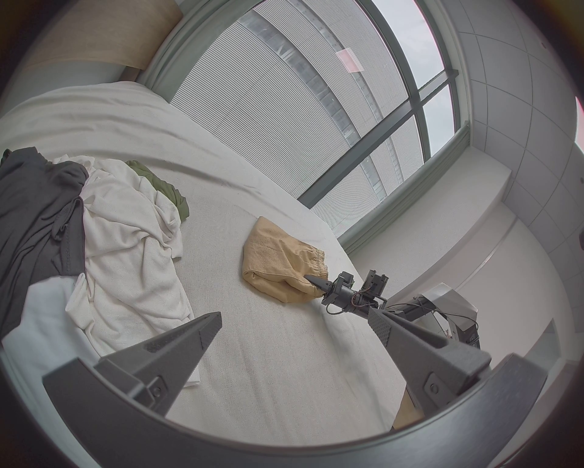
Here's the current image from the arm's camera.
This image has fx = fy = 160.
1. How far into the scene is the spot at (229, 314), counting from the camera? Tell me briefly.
Roughly 9 inches.
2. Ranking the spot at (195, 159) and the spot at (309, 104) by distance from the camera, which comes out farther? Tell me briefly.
The spot at (309, 104), by depth.
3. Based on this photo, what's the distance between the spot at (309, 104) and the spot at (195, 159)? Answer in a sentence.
My estimate is 39 inches.
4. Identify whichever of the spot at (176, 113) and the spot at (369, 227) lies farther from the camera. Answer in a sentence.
The more distant is the spot at (369, 227).
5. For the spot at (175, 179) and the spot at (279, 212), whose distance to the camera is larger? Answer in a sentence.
The farther one is the spot at (279, 212).
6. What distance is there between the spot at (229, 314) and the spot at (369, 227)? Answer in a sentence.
It comes to 74 inches.
